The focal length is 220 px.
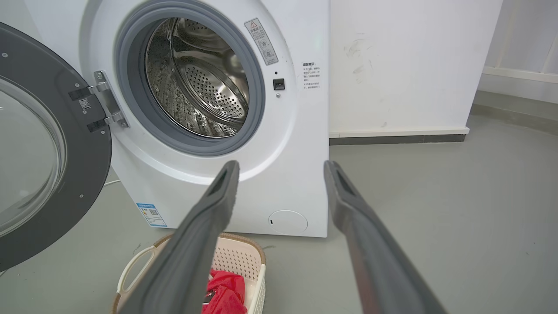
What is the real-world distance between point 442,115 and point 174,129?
3.670 feet

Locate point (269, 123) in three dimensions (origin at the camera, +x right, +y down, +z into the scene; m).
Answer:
(-0.017, -0.071, 0.483)

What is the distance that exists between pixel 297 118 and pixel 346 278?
443 millimetres

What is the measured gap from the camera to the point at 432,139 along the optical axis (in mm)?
1037

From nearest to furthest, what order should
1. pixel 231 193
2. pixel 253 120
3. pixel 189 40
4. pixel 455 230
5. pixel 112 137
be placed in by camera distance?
pixel 231 193, pixel 253 120, pixel 112 137, pixel 455 230, pixel 189 40

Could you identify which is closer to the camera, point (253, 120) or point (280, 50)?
point (280, 50)

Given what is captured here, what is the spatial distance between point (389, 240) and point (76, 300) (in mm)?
899

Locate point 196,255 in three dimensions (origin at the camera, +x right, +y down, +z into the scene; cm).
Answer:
(-2.5, 3.1, 6.7)

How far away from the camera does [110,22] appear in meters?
0.420

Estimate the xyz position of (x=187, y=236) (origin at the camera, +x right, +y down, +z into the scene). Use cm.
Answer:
(-3.0, 2.7, 7.1)

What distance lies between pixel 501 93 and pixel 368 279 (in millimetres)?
1888

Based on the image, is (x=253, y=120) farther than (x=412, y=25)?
No

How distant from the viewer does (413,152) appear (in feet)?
3.284

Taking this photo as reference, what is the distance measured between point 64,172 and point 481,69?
4.652 feet

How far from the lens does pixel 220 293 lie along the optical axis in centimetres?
48.7

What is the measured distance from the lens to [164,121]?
0.582 metres

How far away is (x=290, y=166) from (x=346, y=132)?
2.191 ft

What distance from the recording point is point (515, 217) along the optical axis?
0.641 meters

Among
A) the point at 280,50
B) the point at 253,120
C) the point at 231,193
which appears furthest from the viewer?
the point at 253,120

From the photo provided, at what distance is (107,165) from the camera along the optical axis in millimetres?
519

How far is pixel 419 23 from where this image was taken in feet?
2.642

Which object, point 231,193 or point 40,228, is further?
point 40,228

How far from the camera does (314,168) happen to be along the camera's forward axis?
0.507 metres
